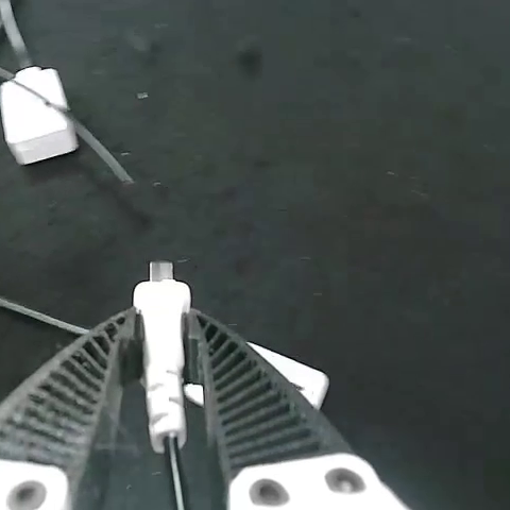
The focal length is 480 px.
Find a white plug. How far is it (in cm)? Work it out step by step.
Pixel: (163, 300)
Edges: (162, 262), (162, 452)
Size in the image = 452 − 262 = 190 px
True size ≈ 4.7 cm
Depth = focal length × true size / size in the image = 480 × 4.7 / 190 = 11.9 cm
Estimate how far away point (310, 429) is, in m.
0.08
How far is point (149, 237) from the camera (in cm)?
22.9
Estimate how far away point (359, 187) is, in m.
0.24
